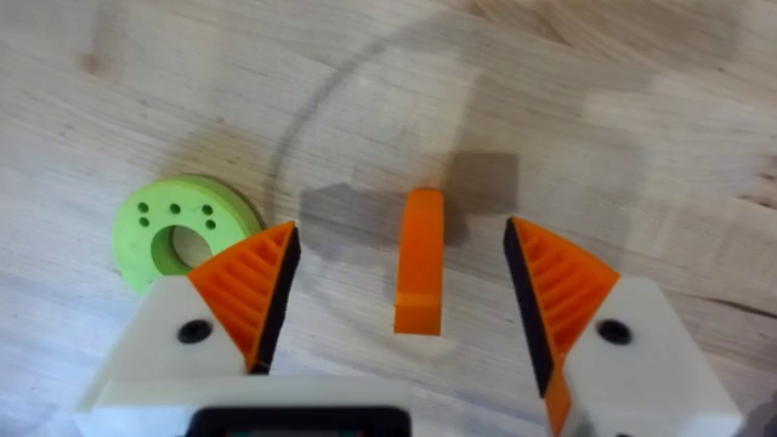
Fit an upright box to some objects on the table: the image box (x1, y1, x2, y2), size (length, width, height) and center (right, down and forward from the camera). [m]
green plastic ring: [113, 175, 261, 294], [0.088, 0.053, 0.020], [-0.125, 0.003, 0.266] m

